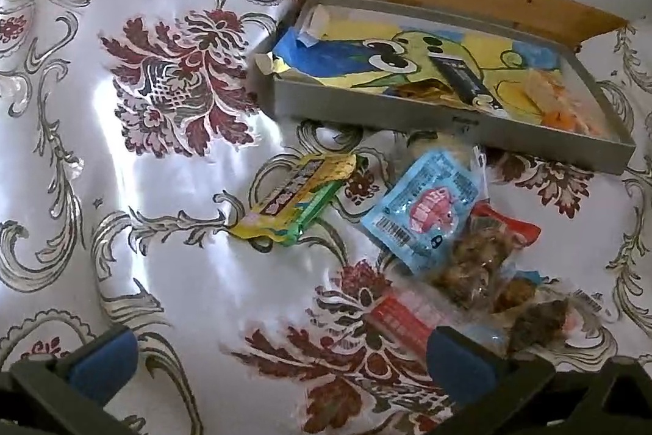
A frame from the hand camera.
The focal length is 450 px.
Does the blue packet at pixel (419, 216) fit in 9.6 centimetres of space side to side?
yes

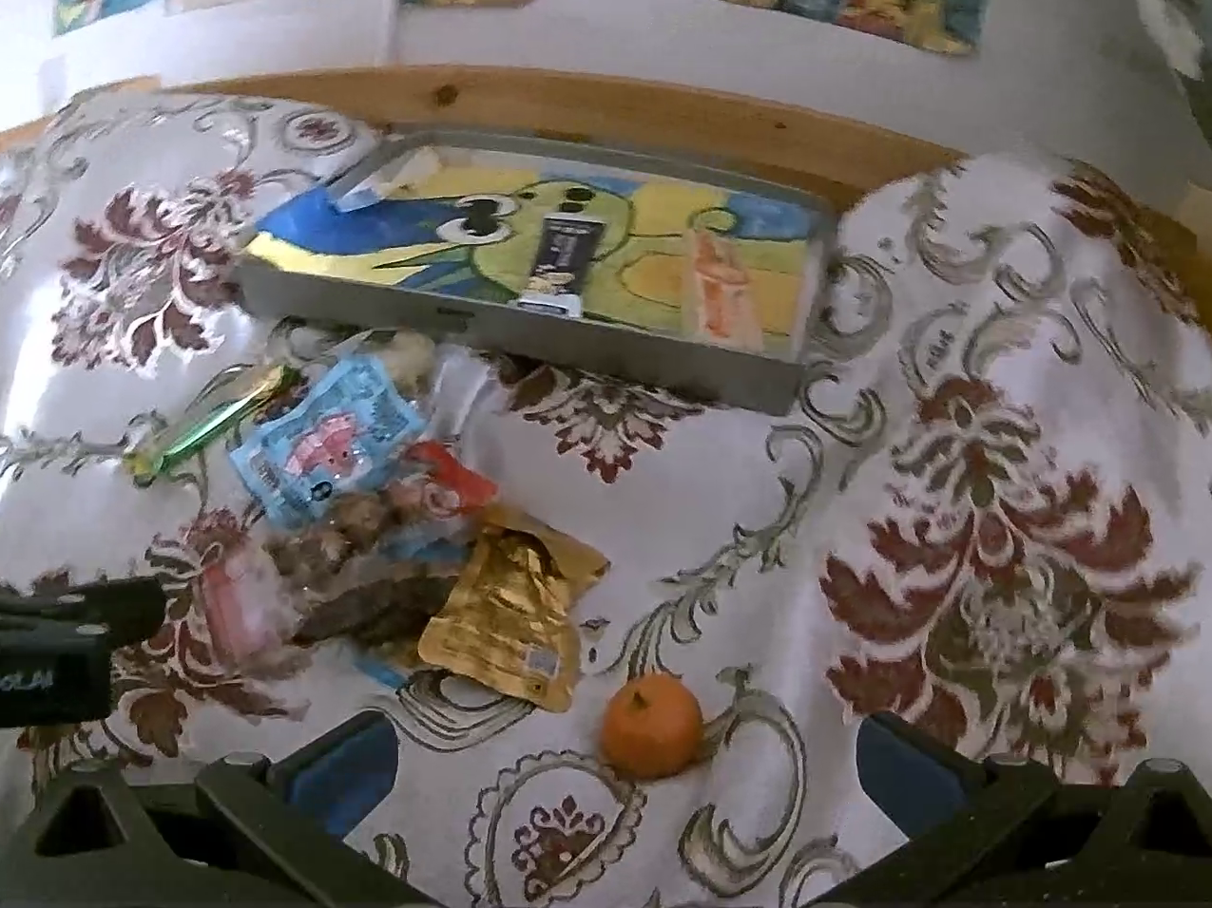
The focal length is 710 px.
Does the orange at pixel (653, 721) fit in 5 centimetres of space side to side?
yes

